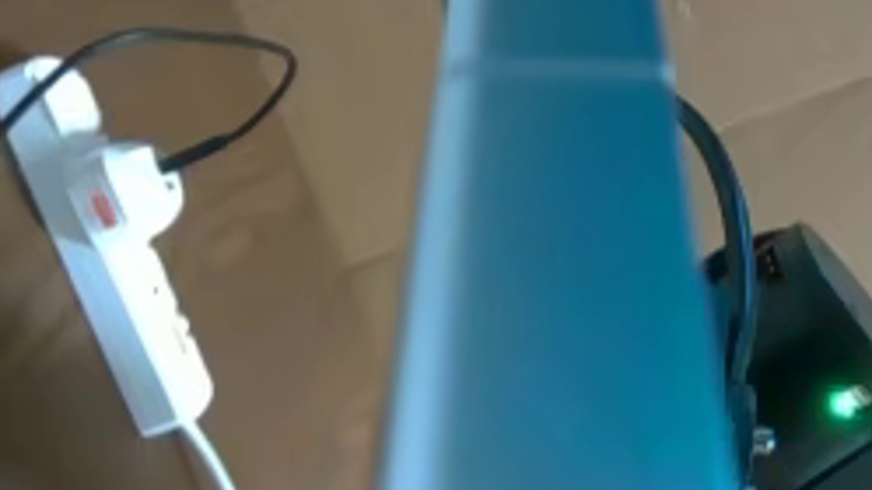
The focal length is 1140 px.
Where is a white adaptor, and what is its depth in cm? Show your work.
Pixel: (106, 197)
Edge pixels: (57, 84), (205, 405)
Apparent span = sqrt((205 - 57)^2 + (405 - 84)^2) = 353 px
Physical span ≈ 19.2 cm
Distance from the camera = focal length * physical span / apparent span = 1140 * 19.2 / 353 = 62.0 cm
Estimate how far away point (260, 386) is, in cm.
78.7
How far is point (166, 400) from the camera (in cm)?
61.2
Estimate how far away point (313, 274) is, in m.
0.968
